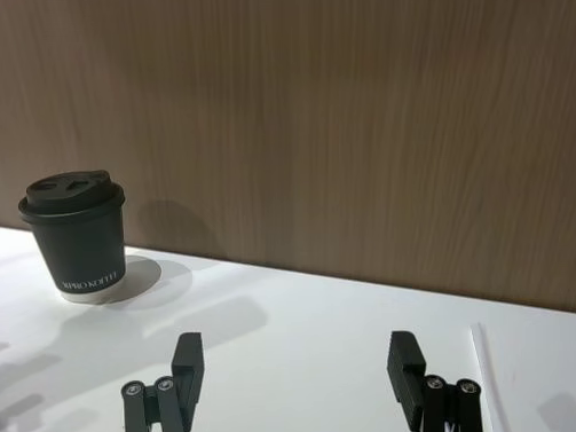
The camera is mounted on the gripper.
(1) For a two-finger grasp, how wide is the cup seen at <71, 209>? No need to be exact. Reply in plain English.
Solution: Best guess: 7 cm.
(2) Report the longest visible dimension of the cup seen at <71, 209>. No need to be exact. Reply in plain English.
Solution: It comes to about 12 cm.
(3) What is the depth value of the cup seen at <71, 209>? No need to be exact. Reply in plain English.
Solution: Estimated at 37 cm.
